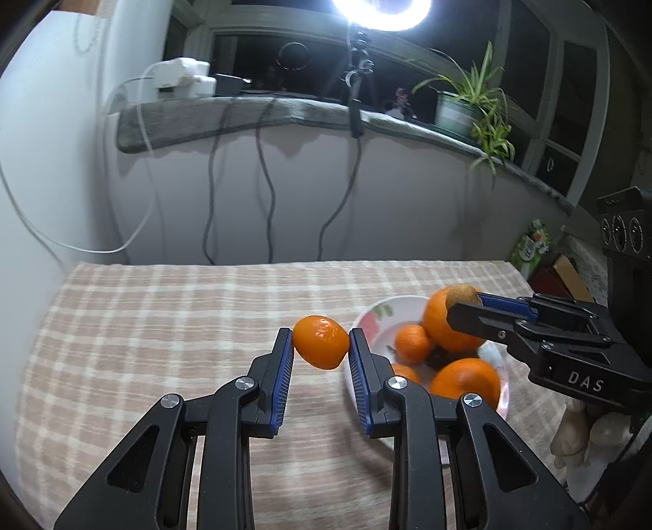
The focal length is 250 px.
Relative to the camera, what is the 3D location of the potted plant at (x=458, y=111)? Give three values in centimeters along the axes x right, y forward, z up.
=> (33.1, 44.8, 38.5)
